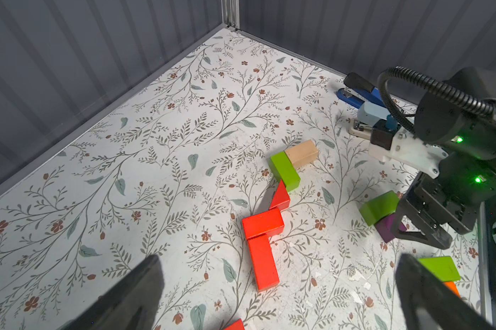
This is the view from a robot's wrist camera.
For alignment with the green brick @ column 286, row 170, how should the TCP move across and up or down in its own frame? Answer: Right 1.4cm; down 15.6cm.
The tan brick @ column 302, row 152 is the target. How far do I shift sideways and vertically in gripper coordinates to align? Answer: Right 4.5cm; down 14.3cm.
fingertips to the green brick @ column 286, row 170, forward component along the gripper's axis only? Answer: 27.5cm.
